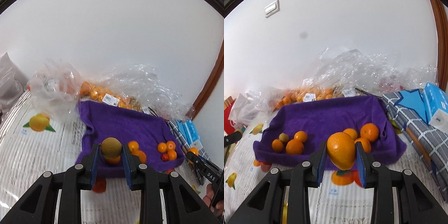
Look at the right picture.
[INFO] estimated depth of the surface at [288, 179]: 63 millimetres
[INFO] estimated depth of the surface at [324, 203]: 134 millimetres
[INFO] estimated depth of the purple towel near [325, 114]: 338 millimetres
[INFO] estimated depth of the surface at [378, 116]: 245 millimetres
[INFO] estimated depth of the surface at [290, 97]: 451 millimetres
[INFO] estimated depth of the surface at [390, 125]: 208 millimetres
